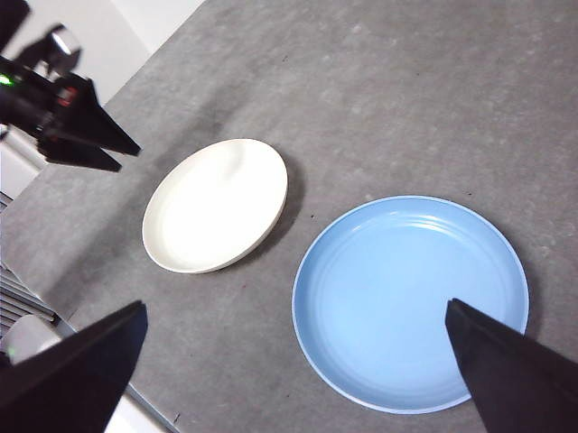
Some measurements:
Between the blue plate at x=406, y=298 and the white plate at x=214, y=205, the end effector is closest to the blue plate.
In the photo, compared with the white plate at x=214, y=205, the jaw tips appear lower.
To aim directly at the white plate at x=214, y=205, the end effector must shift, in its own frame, down.
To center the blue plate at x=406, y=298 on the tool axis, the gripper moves 3.9 inches to the right and 5.2 inches down.
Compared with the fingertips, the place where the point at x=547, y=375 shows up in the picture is lower.
